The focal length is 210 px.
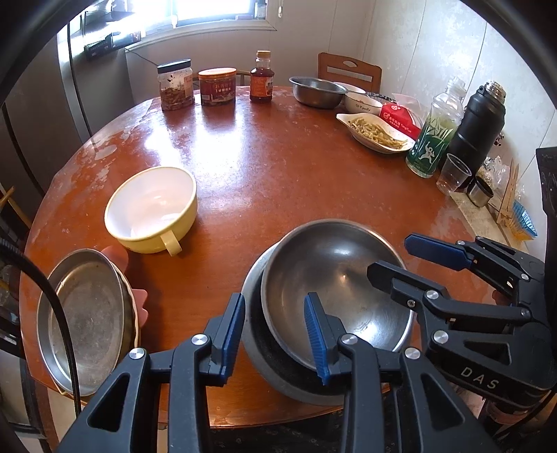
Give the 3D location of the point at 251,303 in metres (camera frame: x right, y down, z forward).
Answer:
(-0.017, 0.042, 0.146)

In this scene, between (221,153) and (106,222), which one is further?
(221,153)

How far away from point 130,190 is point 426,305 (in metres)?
0.304

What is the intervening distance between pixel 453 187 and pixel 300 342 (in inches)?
17.52

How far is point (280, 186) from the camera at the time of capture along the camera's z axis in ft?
0.950

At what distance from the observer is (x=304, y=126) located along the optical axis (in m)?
0.413

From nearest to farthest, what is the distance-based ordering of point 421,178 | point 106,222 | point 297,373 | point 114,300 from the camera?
point 297,373
point 114,300
point 106,222
point 421,178

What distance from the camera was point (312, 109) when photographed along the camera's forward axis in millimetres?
484

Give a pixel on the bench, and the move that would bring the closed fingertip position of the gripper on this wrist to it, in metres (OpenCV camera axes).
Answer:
[279, 167], offset (0.004, -0.151, 0.184)

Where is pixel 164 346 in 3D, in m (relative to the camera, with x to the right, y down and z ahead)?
(-0.103, 0.095, 0.161)

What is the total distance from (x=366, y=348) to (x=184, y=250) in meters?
0.205

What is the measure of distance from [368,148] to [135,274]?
0.462m

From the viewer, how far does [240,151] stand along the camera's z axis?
0.335 m

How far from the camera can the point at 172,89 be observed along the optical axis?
0.400m

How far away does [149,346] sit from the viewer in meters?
0.158

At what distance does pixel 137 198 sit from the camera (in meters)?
0.226

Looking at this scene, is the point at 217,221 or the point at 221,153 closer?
the point at 217,221

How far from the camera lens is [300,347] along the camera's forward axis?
0.126 m
